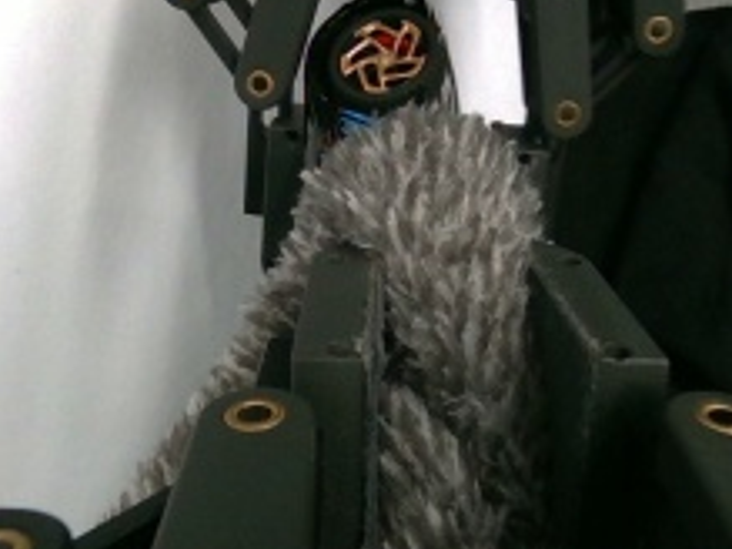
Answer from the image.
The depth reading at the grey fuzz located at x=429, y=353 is 91 mm.
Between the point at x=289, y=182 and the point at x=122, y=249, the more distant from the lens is the point at x=122, y=249.
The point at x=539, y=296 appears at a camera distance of 92 mm.
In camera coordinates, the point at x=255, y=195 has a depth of 161 mm.
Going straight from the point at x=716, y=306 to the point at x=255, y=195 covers 205 mm.
